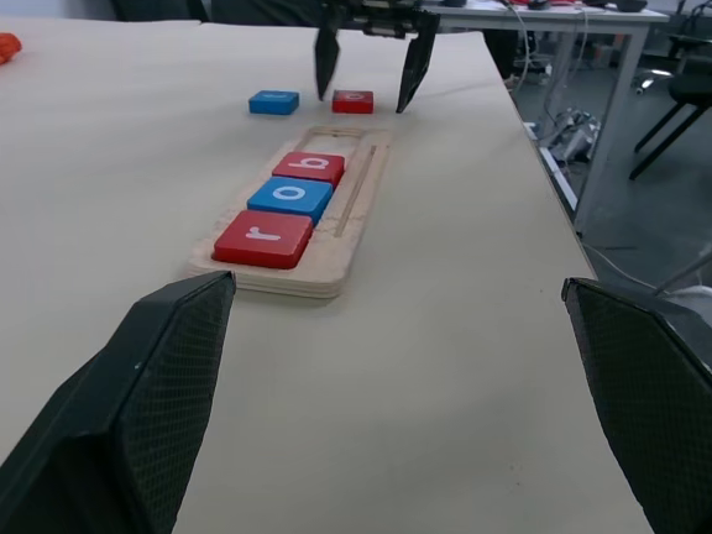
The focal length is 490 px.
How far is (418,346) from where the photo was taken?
15.0cm

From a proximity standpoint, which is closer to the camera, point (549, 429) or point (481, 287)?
point (549, 429)

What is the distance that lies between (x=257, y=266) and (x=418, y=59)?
23.6cm

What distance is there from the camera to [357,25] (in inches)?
13.61

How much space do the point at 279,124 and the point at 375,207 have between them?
134 mm

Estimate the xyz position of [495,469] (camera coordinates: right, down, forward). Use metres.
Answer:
(0.032, 0.047, 0.112)

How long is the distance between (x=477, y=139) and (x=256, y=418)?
0.244 meters

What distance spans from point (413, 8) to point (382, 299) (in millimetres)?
250

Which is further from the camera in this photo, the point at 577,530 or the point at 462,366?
the point at 462,366

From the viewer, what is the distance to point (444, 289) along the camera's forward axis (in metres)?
0.176

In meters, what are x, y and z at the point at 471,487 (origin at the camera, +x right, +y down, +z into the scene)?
(0.026, 0.050, 0.109)

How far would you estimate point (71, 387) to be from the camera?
0.201ft

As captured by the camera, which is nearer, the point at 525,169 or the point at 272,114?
the point at 525,169

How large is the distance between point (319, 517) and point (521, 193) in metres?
0.193

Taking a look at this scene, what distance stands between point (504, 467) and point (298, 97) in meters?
0.309

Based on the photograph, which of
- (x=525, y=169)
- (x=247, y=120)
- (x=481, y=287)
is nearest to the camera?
(x=481, y=287)

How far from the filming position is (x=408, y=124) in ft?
1.092

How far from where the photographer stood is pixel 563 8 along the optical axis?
127.0cm

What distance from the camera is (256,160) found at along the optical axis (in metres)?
0.274

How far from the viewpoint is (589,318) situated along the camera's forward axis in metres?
0.092

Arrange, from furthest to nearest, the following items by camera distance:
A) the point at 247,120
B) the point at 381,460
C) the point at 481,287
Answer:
the point at 247,120 → the point at 481,287 → the point at 381,460

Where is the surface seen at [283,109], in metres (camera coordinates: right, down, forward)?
(-0.050, -0.110, 0.339)

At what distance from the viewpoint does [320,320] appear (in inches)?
6.33
